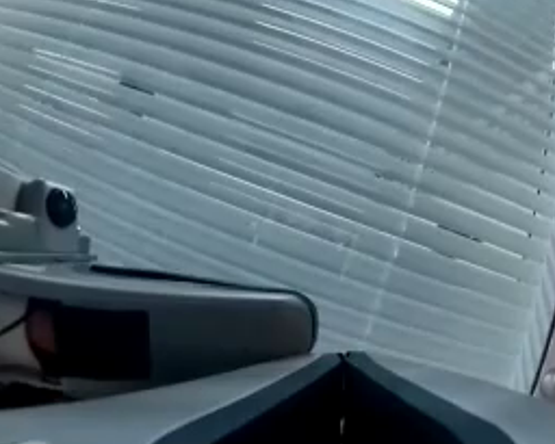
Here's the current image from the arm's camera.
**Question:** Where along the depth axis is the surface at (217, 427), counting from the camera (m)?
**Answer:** About 0.072 metres.

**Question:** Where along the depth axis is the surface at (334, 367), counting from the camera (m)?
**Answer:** About 0.102 metres.

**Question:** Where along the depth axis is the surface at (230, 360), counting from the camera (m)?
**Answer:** About 0.103 metres.

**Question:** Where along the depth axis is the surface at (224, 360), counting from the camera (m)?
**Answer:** About 0.102 metres.

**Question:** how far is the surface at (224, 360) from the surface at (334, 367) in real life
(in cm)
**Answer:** About 3.5 centimetres.

